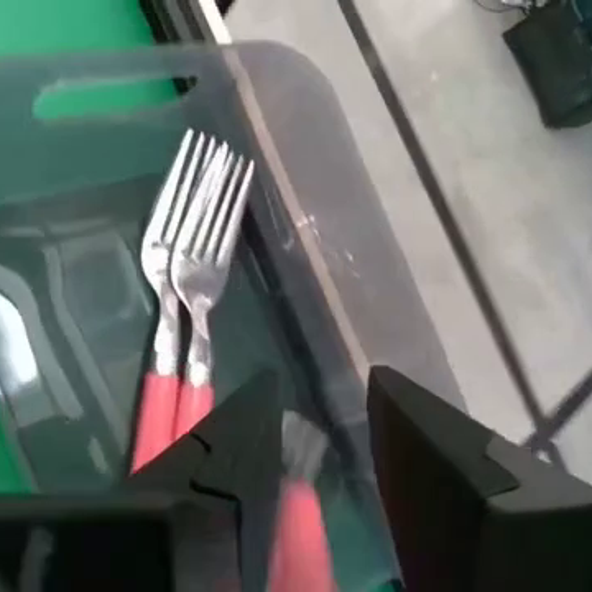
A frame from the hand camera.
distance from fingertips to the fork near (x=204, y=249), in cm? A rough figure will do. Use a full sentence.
The distance from the fingertips to the fork near (x=204, y=249) is 12 centimeters.
